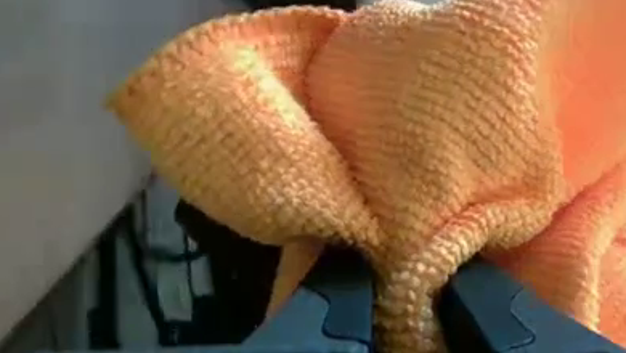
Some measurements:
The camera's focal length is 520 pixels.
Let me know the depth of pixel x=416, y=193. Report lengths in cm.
Maybe 8.4 centimeters.
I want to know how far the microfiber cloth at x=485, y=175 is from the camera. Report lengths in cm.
It's roughly 8.6 centimeters from the lens.
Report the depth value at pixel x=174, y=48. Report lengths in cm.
It's roughly 8.9 centimeters from the lens.
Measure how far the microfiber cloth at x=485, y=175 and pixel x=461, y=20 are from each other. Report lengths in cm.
Straight line: 2.7 centimeters.
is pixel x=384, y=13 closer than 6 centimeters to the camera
Nope.
